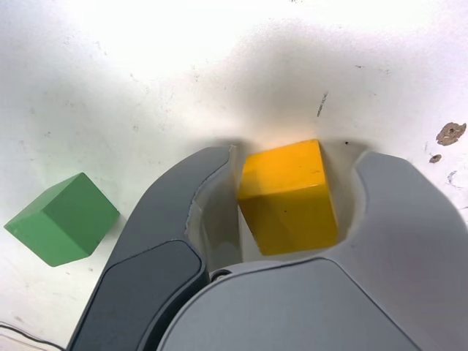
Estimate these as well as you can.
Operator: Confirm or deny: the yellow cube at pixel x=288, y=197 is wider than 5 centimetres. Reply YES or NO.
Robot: NO.
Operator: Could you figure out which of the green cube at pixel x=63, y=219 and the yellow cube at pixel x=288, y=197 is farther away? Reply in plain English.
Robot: That's the green cube.
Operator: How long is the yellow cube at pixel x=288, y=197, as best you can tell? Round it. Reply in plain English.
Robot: Around 5 centimetres long.
